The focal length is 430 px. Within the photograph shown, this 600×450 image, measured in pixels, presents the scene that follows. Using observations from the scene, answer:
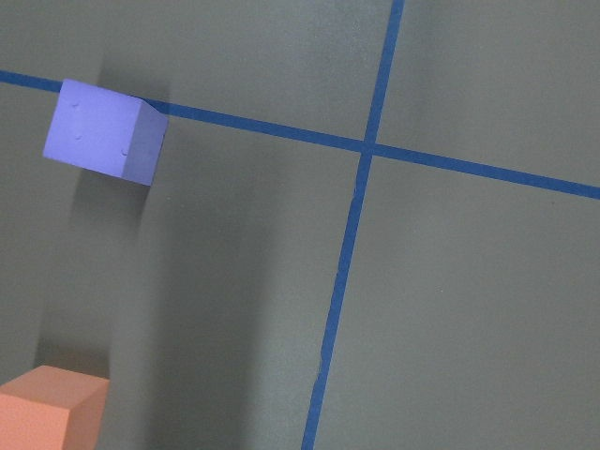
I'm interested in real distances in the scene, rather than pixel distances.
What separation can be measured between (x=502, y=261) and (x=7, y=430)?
0.405 metres

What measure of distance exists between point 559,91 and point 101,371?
18.18 inches

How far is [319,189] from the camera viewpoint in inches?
14.65

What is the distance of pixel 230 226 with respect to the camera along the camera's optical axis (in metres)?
0.373

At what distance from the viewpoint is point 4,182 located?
1.233 ft

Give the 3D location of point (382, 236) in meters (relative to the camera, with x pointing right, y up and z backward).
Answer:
(0.071, -0.011, -0.371)

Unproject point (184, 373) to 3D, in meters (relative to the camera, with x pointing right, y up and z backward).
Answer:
(-0.100, -0.129, -0.371)

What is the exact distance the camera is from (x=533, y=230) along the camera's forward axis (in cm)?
36.9

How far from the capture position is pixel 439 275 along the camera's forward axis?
0.370 meters

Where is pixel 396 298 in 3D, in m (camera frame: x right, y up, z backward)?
(0.082, -0.064, -0.370)

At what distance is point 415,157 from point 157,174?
22.3 centimetres

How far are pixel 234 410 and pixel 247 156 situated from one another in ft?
0.717

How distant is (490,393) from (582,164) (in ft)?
0.692

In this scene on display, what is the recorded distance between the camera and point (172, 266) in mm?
373

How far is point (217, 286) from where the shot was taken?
0.372m

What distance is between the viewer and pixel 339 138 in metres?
0.372

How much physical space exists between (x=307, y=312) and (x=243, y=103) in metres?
0.188

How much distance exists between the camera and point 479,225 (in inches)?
14.56
